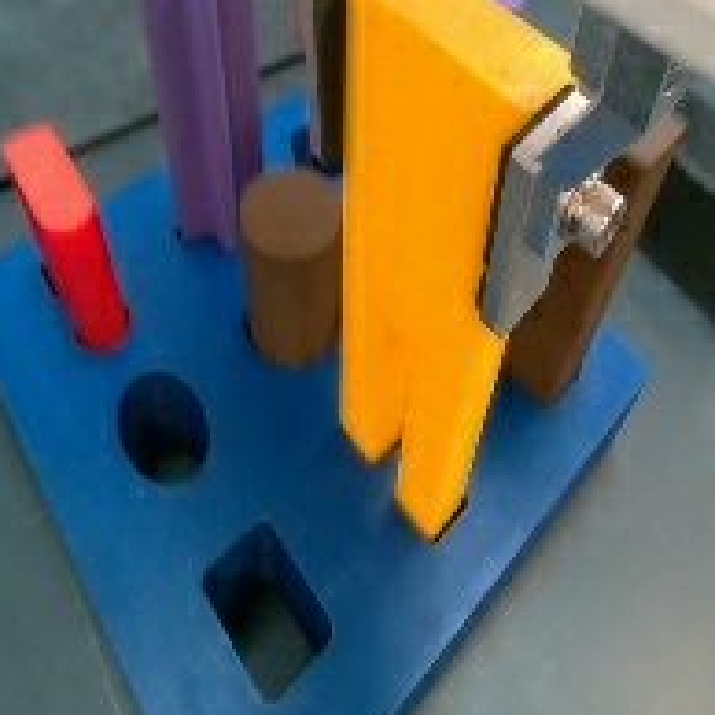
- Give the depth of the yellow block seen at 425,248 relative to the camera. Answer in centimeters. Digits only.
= 15
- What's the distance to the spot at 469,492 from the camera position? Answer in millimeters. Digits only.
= 229
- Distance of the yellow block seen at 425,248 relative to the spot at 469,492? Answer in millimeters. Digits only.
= 107
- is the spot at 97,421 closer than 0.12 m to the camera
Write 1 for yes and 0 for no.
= 0
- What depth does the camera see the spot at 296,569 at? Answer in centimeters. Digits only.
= 21
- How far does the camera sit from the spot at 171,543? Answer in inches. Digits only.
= 8
